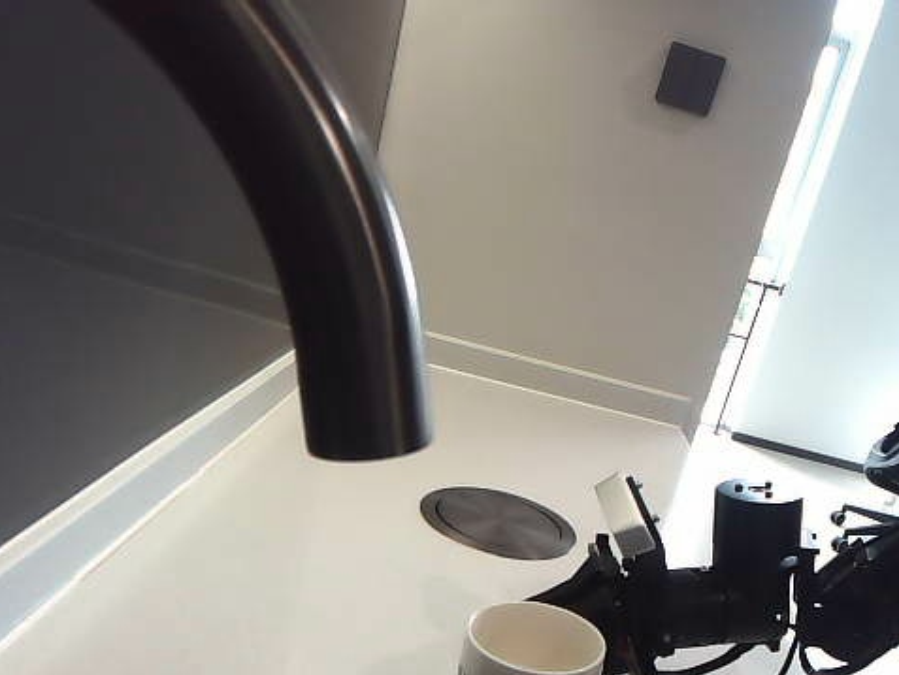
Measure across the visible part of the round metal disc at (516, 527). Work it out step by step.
Physical span ≈ 16.4 cm
Opposite edges: (423, 501), (573, 544)
Span in pixels = √((573 - 423)² + (544 - 501)²) = 156 px
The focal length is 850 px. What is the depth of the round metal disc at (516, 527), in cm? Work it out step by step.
Depth = focal length · physical span / span in pixels = 850 · 16.4 / 156 = 89.4 cm
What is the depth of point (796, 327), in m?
4.295
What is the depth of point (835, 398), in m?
4.399
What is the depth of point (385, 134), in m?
1.313
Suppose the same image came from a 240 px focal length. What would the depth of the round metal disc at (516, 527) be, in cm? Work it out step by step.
Depth = focal length · physical span / span in pixels = 240 · 16.4 / 156 = 25.2 cm
